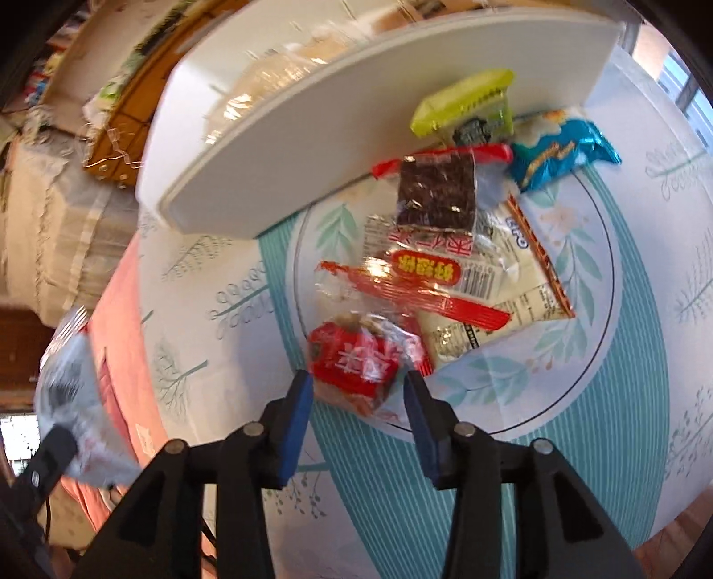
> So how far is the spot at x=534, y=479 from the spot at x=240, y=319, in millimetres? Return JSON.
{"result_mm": 148}
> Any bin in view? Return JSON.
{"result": true}
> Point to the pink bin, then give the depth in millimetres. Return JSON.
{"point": null, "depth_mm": null}
